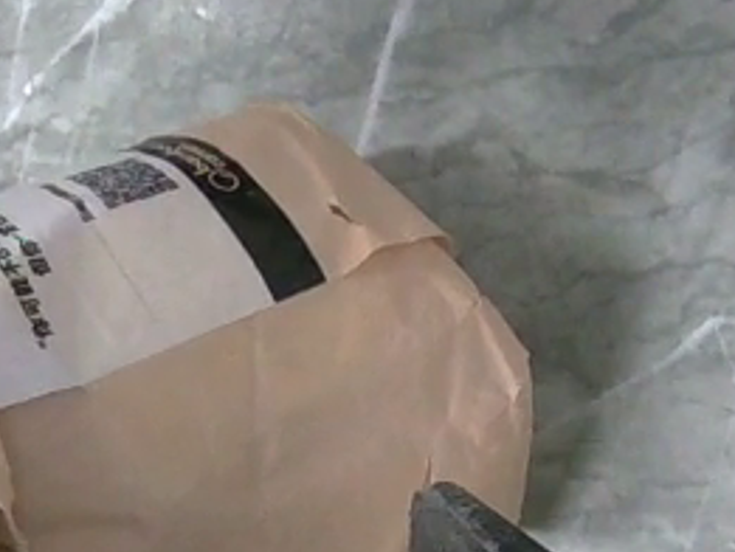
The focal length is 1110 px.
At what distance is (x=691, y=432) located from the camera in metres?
0.228

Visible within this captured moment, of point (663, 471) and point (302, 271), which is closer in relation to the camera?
point (302, 271)

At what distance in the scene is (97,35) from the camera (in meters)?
0.282

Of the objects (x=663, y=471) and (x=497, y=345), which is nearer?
(x=497, y=345)

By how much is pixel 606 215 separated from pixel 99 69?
133 millimetres

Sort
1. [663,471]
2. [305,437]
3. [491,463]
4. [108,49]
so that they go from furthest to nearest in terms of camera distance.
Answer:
[108,49] → [663,471] → [491,463] → [305,437]

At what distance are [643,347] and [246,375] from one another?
0.331ft

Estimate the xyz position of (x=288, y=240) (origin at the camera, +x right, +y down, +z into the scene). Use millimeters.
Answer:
(-13, -5, 178)

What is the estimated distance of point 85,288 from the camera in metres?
0.156

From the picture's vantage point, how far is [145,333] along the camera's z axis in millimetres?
156

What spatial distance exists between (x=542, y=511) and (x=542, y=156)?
75 millimetres

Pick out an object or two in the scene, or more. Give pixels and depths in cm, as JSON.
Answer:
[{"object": "tan-paper-wrapped roll", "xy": [156, 426], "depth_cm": 15.1}]

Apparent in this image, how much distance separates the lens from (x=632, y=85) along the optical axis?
0.229 m

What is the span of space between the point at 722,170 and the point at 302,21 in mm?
97

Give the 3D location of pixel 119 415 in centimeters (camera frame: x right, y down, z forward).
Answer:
(-3.4, 1.9, 14.8)

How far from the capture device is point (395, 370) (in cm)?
17.8

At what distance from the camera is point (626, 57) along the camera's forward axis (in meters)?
0.229

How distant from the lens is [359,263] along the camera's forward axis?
18.1cm
